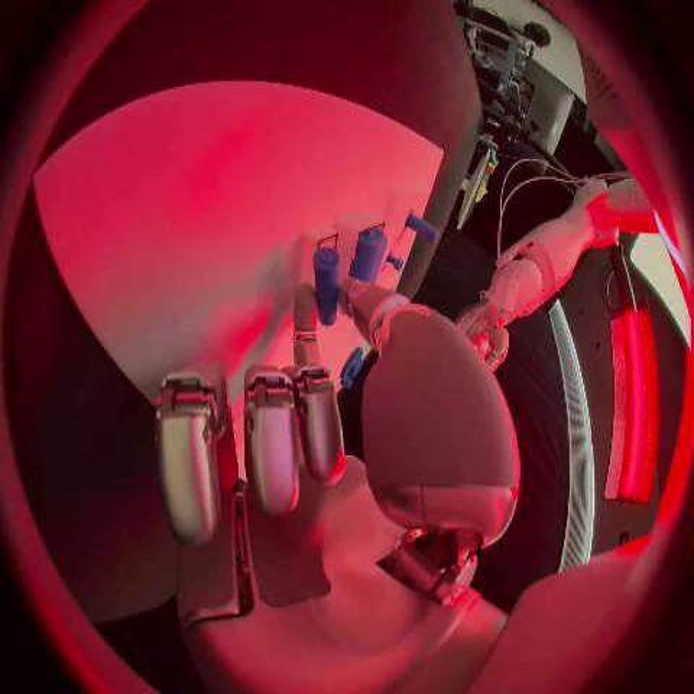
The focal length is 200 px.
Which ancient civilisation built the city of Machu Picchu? The Inca
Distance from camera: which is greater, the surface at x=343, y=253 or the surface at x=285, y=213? The surface at x=343, y=253.
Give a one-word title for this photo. Robotics
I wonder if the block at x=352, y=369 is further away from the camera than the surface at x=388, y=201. Yes.
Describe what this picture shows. A fisheye view under red light shows a robotic hand reaching towards small blue objects on a pale surface, with another robotic arm to the right.
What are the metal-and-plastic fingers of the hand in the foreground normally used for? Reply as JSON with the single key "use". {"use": "gripping and handling objects"}
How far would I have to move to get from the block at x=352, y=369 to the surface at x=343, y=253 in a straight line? Roughly 247 millimetres.
